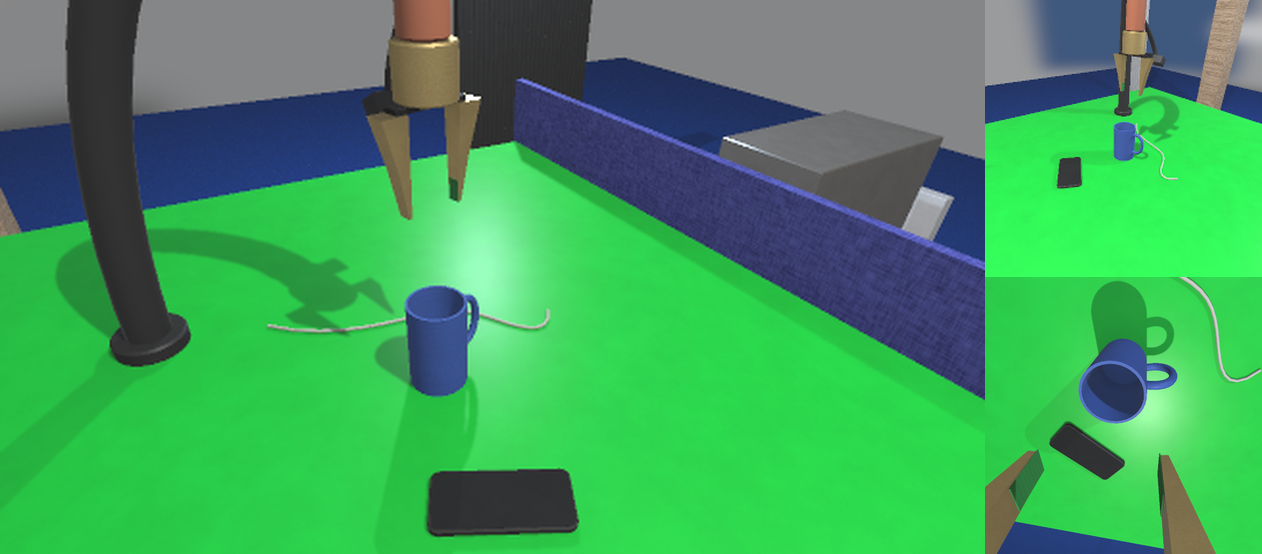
When you look at this photo, can you tell me which of the two, the phone at (1086, 452) or the mug at (1119, 384), is positioned farther away from the camera that took it?
=> phone
From the viewpoint of this shot, is point (1197, 334) under 600 mm away? True or false?
=> true
So how far away from us is point (1165, 397) in this picture? Measure in millimeters.
=> 324
Straight-line distance, the phone at (1086, 452) to point (1108, 489)? Measure in millimeters.
=> 120
nearer the camera? point (1108, 489) or point (1190, 383)
=> point (1190, 383)
Please report the distance between the lens and point (1189, 448). Measure in millimeters.
=> 372
Estimate depth: point (1097, 432). Measure in millimeters.
=> 374
How far off is point (1092, 382) from whoever took this picture? Measure in millimeters.
=> 250
